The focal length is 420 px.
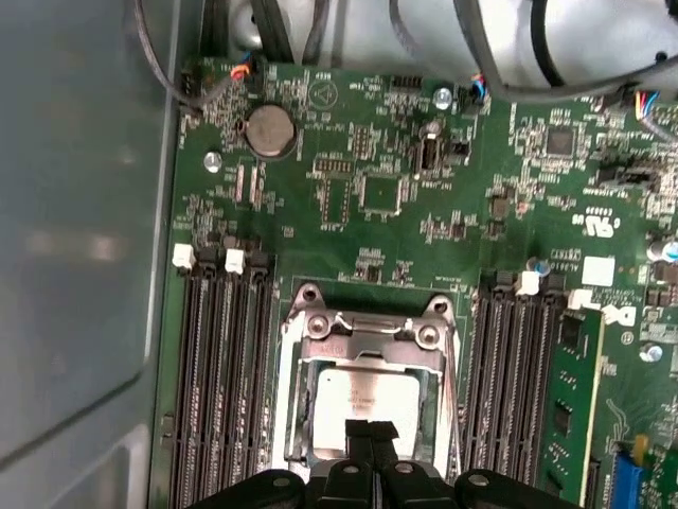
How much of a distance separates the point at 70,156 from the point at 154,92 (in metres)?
0.057

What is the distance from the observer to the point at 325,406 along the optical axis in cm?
17.3

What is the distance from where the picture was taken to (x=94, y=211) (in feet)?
0.425

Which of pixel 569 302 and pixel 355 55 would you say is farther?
pixel 355 55

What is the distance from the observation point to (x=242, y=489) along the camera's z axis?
0.318 ft

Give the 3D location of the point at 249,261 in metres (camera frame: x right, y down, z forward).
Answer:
(-0.036, 0.000, 0.171)

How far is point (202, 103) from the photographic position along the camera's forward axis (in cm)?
16.4

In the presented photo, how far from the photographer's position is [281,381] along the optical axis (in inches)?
7.06

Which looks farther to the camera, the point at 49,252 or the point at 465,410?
the point at 465,410

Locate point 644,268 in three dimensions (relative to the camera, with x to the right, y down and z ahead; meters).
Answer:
(0.131, 0.004, 0.178)

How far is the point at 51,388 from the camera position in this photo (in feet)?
0.382

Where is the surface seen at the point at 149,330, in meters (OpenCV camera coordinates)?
(-0.079, 0.029, 0.174)

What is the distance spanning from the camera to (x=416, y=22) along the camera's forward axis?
19.0 centimetres

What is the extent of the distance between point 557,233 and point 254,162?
5.24 inches

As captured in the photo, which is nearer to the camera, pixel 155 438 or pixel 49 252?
pixel 49 252

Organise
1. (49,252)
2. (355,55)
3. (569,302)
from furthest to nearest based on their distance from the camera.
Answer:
(355,55) → (569,302) → (49,252)

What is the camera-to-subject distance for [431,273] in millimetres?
179

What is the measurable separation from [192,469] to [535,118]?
21.2 cm

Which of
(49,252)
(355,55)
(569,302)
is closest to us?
(49,252)

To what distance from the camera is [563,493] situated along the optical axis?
158mm

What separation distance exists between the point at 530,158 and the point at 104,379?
18.6cm

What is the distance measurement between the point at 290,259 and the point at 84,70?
0.097 meters

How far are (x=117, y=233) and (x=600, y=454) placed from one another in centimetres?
21.6
